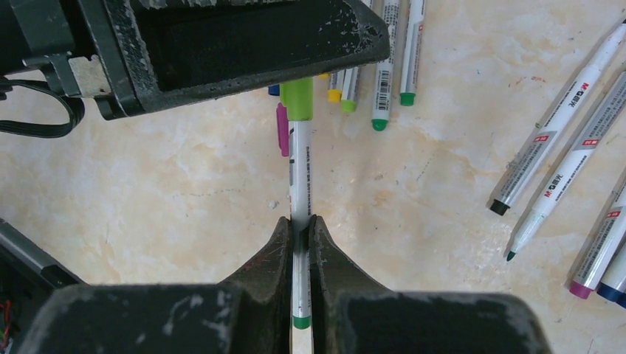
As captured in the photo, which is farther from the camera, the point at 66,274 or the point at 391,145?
the point at 66,274

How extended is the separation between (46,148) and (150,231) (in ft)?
0.524

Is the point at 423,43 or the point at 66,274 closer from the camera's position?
the point at 423,43

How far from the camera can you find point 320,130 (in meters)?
0.243

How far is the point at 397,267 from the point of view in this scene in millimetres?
228

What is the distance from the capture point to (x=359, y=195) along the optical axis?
0.235 meters

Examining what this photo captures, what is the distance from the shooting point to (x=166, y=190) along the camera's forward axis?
0.287 meters

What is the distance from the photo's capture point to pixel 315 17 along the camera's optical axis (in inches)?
3.94

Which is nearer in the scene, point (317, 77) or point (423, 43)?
point (423, 43)

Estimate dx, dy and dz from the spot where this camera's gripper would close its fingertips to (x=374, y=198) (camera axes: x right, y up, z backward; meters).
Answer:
(0.048, 0.007, -0.082)

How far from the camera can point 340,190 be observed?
0.239 meters

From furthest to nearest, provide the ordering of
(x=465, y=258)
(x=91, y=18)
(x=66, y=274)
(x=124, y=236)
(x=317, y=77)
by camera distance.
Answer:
1. (x=66, y=274)
2. (x=124, y=236)
3. (x=317, y=77)
4. (x=465, y=258)
5. (x=91, y=18)

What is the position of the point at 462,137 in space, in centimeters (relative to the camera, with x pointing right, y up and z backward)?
(10.0, 2.8, -21.3)

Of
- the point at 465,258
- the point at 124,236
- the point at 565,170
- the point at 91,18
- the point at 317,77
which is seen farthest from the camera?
the point at 124,236

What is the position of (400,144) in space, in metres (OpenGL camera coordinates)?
(0.062, 0.024, -0.225)

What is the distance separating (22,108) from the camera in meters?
0.342

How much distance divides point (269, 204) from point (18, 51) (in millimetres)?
180

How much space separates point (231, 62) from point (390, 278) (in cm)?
18.9

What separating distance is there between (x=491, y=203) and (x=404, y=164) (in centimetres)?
6.2

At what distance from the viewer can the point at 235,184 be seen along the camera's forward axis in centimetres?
26.6

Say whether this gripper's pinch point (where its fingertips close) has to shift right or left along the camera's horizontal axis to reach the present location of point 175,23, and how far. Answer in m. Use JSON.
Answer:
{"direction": "left", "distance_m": 0.034}

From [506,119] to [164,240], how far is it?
0.289 metres

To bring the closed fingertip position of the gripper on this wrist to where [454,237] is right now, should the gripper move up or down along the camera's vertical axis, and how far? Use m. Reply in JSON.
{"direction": "down", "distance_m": 0.019}

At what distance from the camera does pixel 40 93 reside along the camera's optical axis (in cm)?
33.5

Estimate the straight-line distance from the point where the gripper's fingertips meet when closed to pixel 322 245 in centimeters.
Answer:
4.5

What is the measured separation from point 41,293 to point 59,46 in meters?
0.363

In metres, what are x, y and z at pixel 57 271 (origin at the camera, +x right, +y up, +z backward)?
(-0.268, -0.096, -0.331)
